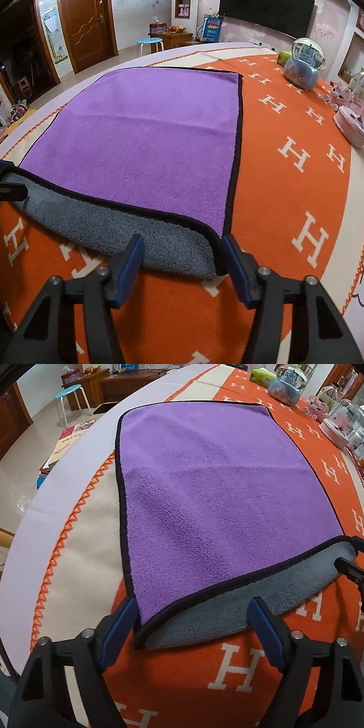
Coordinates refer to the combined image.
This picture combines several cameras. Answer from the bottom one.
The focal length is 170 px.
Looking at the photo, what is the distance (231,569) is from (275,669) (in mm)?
113

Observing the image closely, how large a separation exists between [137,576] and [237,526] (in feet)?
0.320

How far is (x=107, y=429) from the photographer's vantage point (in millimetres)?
198

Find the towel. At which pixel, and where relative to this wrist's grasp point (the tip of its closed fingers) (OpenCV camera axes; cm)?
[205,498], offset (1.7, -8.5, 3.1)

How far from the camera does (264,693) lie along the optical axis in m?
0.108

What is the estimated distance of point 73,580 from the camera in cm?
13.1

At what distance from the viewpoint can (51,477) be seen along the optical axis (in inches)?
6.57

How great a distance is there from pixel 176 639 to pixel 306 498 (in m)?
0.221

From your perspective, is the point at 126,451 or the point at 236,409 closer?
the point at 126,451

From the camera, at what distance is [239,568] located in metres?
0.140

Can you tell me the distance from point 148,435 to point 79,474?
0.319ft

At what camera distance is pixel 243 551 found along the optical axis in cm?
14.6

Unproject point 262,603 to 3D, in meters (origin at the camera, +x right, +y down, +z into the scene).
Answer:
(0.053, 0.038, 0.101)

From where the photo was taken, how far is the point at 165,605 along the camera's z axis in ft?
0.410

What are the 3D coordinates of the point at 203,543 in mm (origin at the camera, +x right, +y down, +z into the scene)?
(18, -2, 145)

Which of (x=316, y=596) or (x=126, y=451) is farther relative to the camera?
(x=126, y=451)

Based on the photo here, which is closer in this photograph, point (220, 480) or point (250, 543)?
point (250, 543)

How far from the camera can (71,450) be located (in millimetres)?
184

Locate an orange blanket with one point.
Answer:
[250,669]
